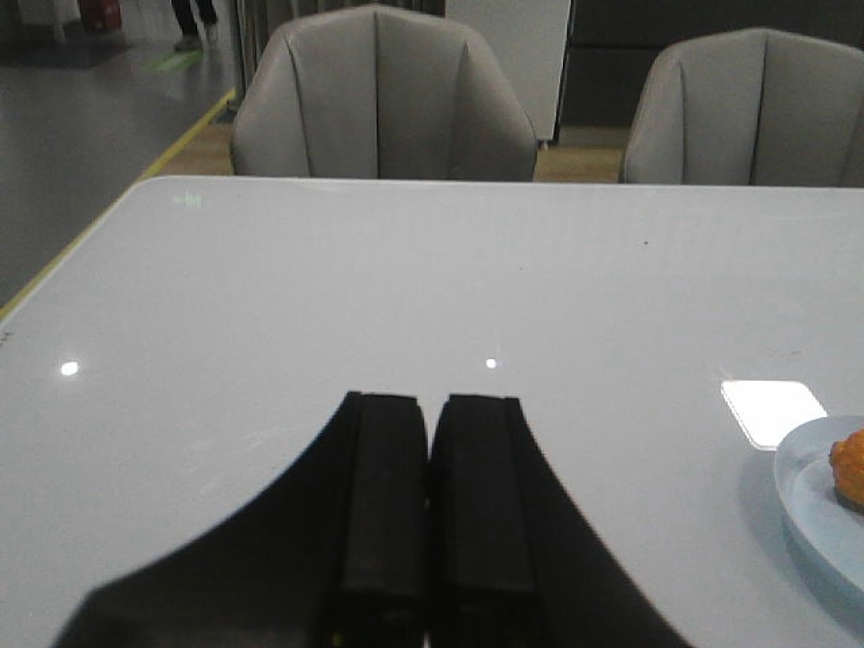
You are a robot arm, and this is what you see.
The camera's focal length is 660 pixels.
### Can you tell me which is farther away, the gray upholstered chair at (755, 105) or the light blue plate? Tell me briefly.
The gray upholstered chair sits farther back.

